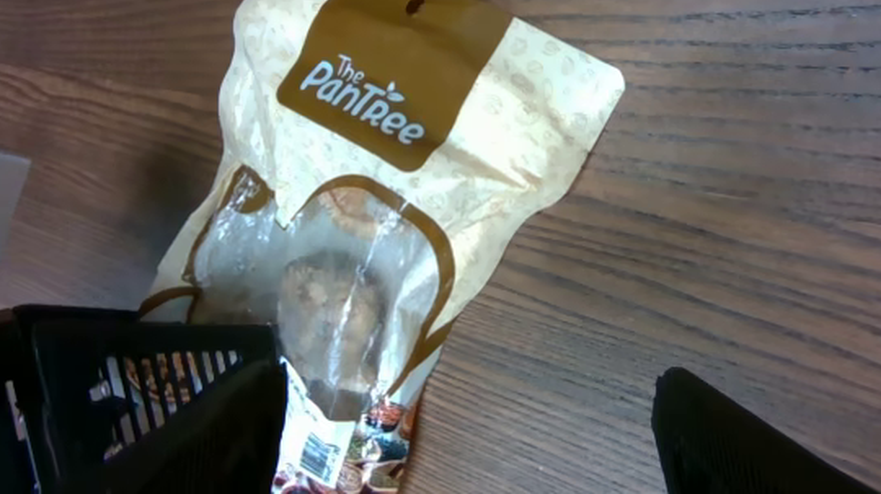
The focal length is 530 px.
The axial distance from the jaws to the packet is 11 cm.
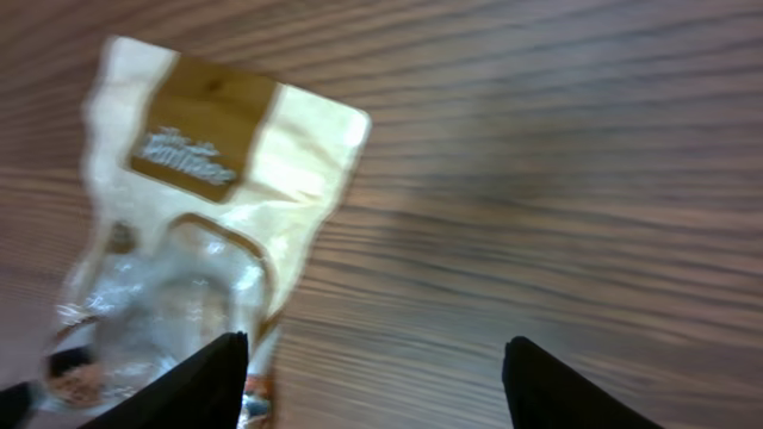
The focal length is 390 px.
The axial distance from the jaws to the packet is 11 cm.
